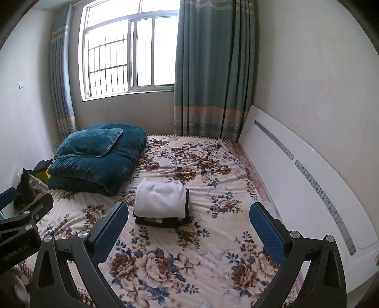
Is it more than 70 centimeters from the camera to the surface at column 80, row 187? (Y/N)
Y
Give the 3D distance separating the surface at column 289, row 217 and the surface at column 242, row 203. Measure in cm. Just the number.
36.5
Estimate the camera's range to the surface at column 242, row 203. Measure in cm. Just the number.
95.8
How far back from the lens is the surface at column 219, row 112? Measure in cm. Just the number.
173.9
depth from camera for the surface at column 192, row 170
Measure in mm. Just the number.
1239
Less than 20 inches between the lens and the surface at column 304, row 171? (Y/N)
N
